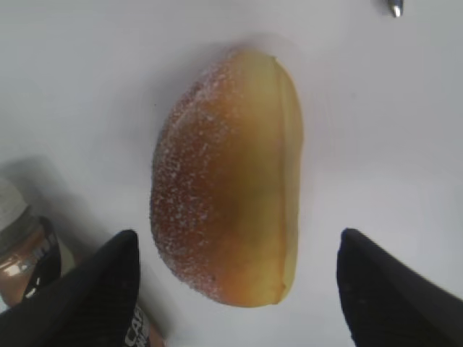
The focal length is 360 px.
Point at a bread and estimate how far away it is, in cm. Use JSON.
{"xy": [228, 177], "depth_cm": 12.2}
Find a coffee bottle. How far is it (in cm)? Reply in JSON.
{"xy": [30, 267], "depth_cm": 17.3}
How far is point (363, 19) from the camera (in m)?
0.152
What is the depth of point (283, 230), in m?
0.135
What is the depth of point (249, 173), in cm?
12.3
